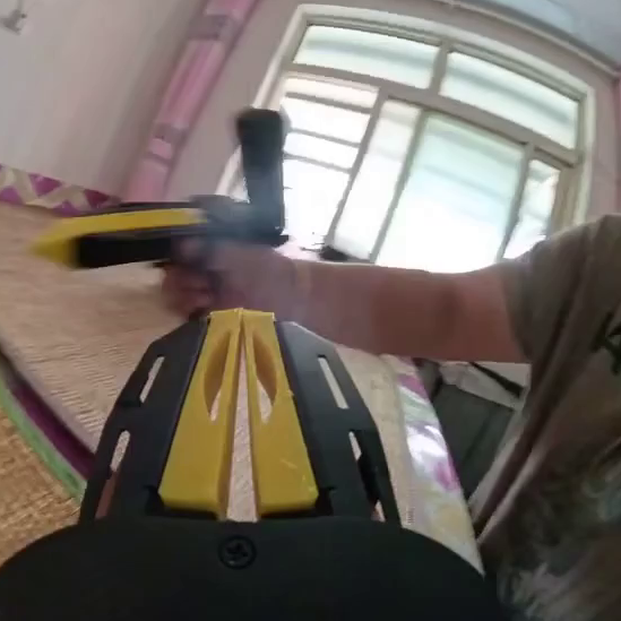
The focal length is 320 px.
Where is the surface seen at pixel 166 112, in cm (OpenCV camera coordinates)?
(-106.9, -158.6, 206.3)

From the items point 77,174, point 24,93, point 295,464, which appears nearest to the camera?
point 295,464

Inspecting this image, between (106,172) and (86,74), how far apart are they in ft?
2.66

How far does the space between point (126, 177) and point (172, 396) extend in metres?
2.87

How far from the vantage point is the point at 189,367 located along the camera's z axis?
0.298ft

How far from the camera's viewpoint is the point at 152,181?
214.8 centimetres

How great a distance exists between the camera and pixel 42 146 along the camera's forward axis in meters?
1.45

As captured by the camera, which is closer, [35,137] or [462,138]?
[35,137]

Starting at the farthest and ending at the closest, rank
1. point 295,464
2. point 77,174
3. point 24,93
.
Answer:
point 77,174 > point 24,93 > point 295,464

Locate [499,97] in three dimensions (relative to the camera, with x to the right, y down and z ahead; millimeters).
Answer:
(1571, -1616, 1990)

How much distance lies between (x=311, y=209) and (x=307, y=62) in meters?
1.35

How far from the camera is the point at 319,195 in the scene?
2.35m

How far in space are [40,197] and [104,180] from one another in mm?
588

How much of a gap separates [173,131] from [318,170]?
46.38 inches

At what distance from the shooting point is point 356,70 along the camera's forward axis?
219.2cm

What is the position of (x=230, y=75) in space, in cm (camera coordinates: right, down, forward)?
(-57.5, -195.3, 216.4)

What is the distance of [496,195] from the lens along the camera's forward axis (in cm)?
207.1

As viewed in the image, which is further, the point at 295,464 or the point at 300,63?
the point at 300,63

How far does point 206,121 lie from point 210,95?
0.851 feet

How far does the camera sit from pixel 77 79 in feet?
4.73

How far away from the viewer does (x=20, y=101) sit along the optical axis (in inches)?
45.36

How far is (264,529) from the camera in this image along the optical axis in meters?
0.05
